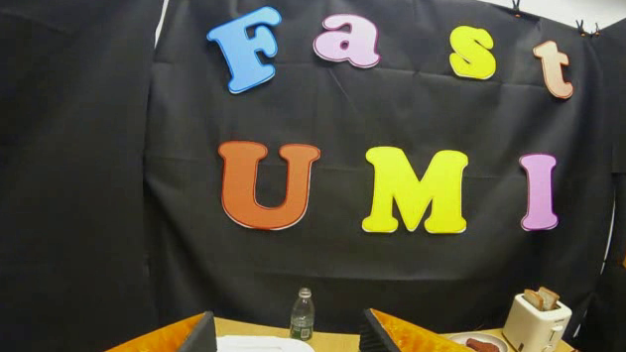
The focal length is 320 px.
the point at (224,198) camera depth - 93.3 cm
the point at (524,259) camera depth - 83.1 cm
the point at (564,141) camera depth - 81.6 cm
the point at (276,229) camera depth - 92.4 cm
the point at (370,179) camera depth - 92.8 cm
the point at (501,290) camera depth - 84.1 cm
